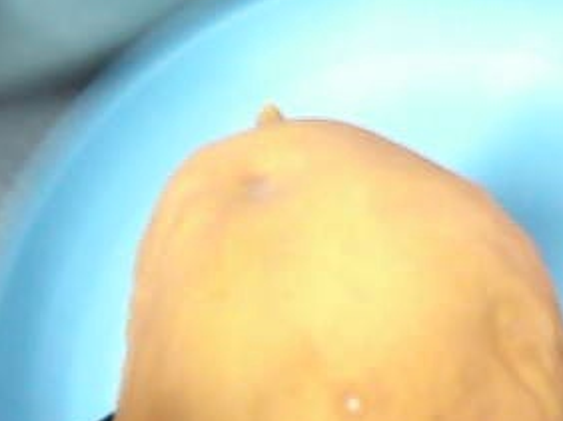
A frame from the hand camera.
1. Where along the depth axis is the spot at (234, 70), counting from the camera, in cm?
22.8 cm
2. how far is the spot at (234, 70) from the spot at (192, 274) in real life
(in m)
0.139 m
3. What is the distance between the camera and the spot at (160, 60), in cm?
22.3 cm
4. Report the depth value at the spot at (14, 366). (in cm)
21.0 cm
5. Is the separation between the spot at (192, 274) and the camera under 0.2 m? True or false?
true
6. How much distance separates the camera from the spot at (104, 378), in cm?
21.7 cm
